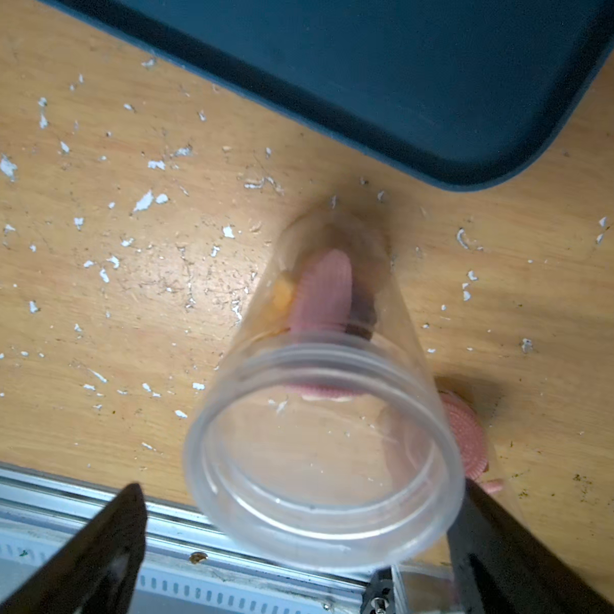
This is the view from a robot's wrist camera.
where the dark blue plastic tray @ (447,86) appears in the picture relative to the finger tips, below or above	Above
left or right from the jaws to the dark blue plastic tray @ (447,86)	Right
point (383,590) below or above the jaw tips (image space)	Below
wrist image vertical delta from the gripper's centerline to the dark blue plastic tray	Up by 10.0 cm
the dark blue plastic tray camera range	14.4 cm
